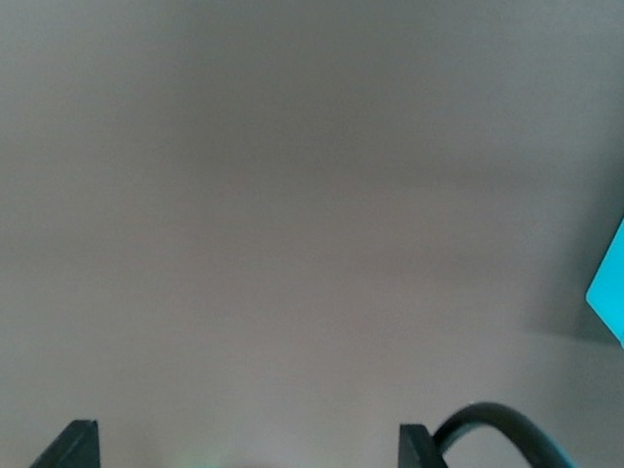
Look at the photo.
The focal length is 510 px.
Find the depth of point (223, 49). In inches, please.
Approximately 19.0 inches.
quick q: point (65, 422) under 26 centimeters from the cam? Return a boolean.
False
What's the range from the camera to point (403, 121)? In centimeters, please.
Approximately 51.4 centimeters.
